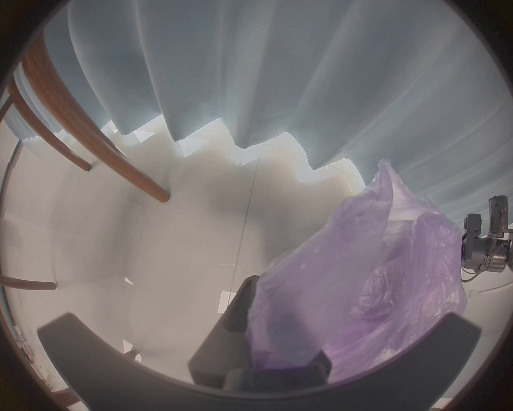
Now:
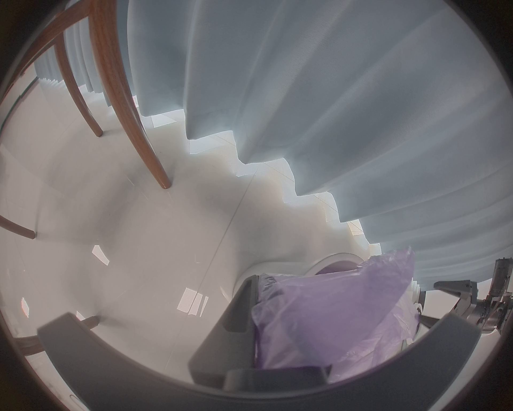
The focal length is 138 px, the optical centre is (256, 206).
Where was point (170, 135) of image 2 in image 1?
[158, 144]
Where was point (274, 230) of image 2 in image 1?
[297, 215]
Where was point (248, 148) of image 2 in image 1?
[242, 129]
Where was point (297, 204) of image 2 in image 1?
[315, 179]
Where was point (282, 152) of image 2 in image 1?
[282, 124]
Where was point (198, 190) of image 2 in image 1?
[202, 193]
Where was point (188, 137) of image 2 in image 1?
[175, 139]
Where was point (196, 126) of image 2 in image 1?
[180, 124]
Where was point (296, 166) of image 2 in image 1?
[303, 137]
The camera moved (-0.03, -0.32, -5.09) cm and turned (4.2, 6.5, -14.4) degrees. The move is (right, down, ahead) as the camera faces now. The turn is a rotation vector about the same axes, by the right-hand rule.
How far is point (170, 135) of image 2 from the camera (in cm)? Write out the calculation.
Match in image 1: (158, 144)
Lens distortion: too large to triangulate
Depth ~ 35.0 cm
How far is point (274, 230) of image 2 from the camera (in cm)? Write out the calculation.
Match in image 1: (297, 215)
Lens distortion: small
Corrected for the turn = (297, 215) rotated by (-4.2, -6.5, 14.4) degrees = (276, 233)
Disparity in y = 233 - 230 = 3 px, too small to triangulate
Depth ~ 39.5 cm
